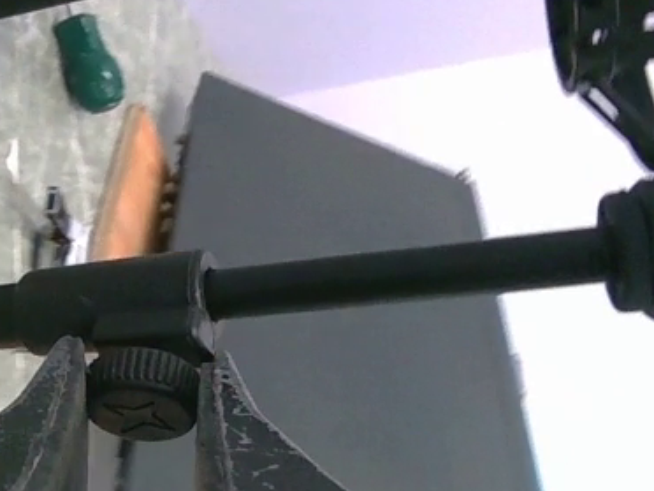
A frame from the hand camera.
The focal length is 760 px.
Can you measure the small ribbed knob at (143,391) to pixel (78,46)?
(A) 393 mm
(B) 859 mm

A

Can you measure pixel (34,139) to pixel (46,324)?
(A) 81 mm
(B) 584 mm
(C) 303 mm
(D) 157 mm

C

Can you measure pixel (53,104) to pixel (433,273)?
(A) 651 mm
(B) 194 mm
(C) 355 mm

C

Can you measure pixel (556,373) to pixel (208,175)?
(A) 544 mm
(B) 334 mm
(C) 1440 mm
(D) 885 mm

A

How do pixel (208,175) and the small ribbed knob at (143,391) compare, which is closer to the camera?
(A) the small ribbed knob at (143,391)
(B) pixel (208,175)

A

